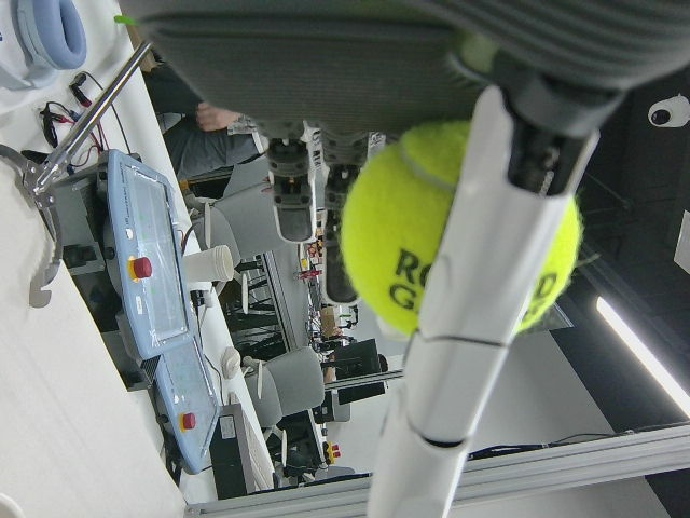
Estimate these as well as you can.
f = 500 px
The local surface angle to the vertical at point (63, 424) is 90 degrees.
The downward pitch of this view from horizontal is 3 degrees.
